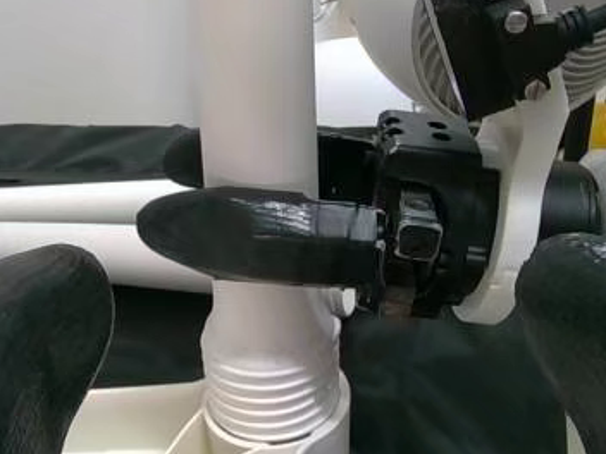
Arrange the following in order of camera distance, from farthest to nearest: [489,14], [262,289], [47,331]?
[262,289] → [489,14] → [47,331]

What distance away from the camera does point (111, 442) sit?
0.917 ft

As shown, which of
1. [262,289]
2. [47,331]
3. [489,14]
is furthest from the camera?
[262,289]

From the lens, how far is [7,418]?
64mm

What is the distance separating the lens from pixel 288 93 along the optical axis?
0.21m

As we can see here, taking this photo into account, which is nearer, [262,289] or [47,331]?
[47,331]

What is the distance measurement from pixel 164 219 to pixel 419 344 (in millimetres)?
174

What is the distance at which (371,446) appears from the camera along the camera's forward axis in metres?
0.29

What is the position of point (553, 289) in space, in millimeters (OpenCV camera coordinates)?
(32, 8, 92)

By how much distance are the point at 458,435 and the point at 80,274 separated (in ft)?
0.78

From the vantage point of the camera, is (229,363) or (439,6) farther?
(229,363)

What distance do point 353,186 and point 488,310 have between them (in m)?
0.06

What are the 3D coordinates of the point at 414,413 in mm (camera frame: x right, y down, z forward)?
(48, 82, 302)

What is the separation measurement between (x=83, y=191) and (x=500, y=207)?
0.921 ft

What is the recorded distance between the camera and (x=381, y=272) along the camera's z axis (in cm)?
21.4

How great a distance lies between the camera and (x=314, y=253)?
0.680ft

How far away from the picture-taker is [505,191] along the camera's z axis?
0.682ft

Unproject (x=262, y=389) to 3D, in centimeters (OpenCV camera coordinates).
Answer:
(-1.5, 6.0, 24.9)

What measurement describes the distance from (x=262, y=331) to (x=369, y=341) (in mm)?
114

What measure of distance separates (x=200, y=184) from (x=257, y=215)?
2.15 inches

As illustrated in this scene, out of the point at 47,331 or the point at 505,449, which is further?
the point at 505,449

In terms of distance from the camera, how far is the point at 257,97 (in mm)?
213

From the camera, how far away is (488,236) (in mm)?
213
